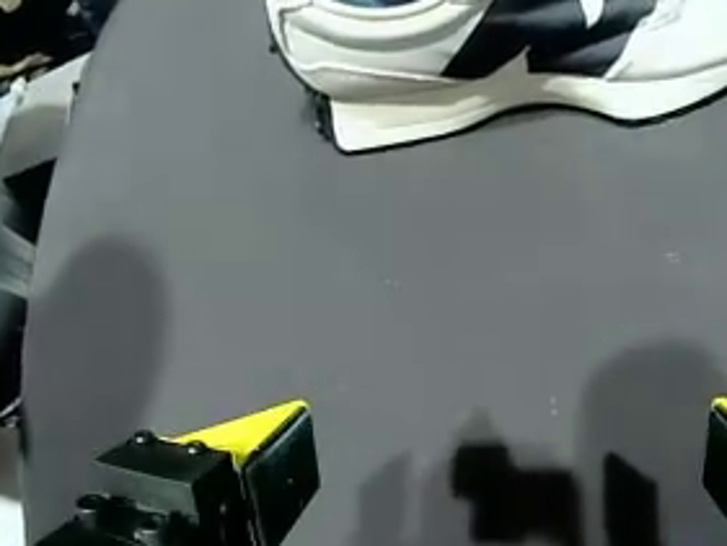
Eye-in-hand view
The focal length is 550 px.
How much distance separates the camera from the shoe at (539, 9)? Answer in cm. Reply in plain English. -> As far as I can tell, the shoe at (539, 9) is 20.4 cm from the camera.
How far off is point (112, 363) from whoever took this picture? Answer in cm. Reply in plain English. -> Looking through the camera, point (112, 363) is about 31.0 cm away.
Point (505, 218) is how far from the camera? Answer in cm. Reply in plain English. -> From the lens, point (505, 218) is about 25.8 cm away.
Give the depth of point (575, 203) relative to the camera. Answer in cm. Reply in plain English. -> The z-distance from the camera to point (575, 203) is 24.9 cm.
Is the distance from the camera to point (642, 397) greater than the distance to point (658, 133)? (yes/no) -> no
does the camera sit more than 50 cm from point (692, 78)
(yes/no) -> no
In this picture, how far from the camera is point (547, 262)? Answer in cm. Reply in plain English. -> The scene depth at point (547, 262) is 24.4 cm.
